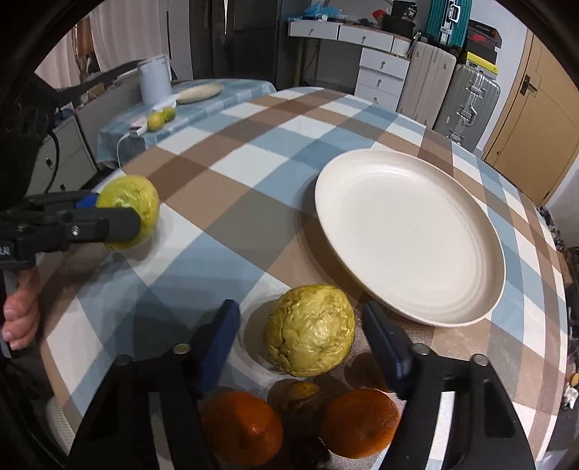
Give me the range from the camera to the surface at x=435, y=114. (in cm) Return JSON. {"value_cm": 117.6}
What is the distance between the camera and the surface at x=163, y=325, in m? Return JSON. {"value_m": 0.125}
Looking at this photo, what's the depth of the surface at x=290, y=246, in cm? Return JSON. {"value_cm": 17.1}
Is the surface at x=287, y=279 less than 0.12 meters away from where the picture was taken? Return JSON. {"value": false}
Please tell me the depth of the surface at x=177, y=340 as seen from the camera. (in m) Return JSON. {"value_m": 0.122}
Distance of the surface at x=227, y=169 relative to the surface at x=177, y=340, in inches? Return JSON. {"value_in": 7.0}
